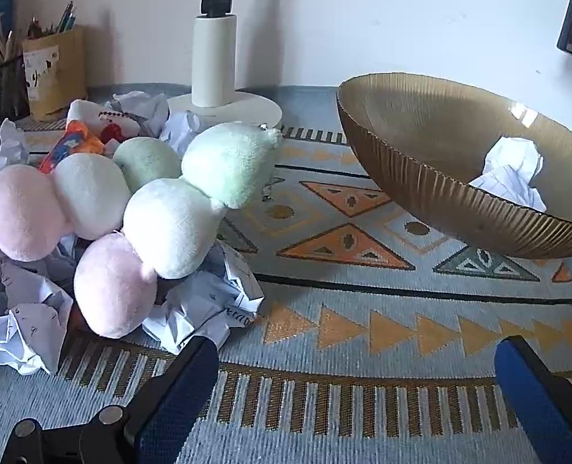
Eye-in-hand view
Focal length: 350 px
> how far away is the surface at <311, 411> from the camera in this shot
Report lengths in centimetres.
about 14.1 centimetres
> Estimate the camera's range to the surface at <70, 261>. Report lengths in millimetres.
about 164 millimetres
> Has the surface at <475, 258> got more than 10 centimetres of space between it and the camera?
yes
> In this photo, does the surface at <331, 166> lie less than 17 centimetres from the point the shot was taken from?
no
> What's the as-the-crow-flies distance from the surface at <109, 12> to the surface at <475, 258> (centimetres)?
about 52.9 centimetres
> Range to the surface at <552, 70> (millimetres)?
about 326 millimetres
